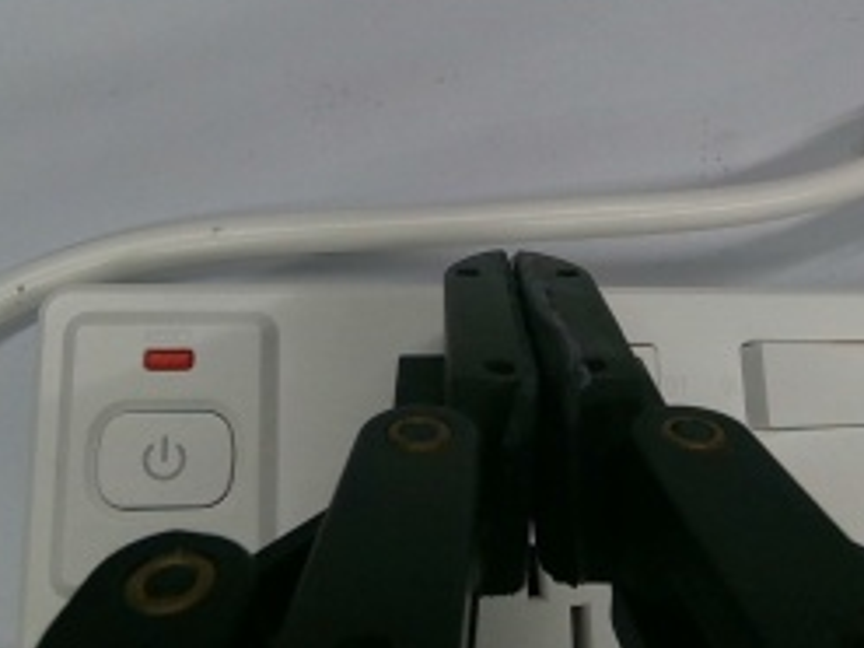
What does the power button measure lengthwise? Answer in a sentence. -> From one end to the other, the power button is roughly 2cm.
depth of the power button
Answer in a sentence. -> The power button appears at a camera distance of 10cm.
